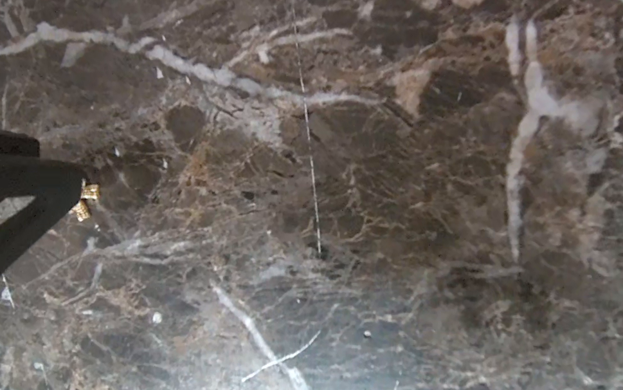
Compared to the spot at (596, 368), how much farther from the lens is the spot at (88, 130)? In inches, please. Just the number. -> 1.9
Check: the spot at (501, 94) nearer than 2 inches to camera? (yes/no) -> no
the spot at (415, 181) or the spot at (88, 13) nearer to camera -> spot at (415, 181)
